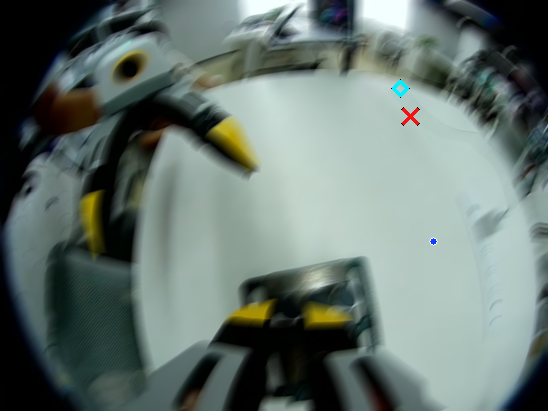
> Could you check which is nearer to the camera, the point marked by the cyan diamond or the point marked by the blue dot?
The point marked by the blue dot.
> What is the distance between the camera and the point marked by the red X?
30.5 centimetres.
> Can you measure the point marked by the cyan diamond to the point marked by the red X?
17.6 centimetres.
